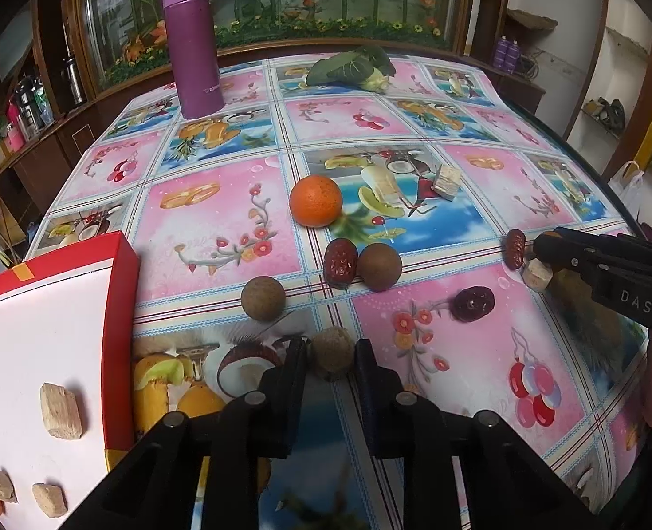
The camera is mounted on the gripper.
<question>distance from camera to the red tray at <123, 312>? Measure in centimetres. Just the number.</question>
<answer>12.2</answer>
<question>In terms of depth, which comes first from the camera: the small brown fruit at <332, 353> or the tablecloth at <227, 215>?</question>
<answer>small brown fruit</answer>
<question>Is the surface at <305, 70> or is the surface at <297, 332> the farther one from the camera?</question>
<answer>surface at <305, 70></answer>
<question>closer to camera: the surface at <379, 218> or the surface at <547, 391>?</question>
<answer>surface at <547, 391></answer>
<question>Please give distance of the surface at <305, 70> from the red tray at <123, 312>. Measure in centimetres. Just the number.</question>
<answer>45.8</answer>
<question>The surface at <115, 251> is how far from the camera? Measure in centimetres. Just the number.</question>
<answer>12.6</answer>
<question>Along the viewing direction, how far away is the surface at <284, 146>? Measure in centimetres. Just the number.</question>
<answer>24.3</answer>
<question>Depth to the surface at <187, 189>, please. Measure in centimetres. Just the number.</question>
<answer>20.7</answer>
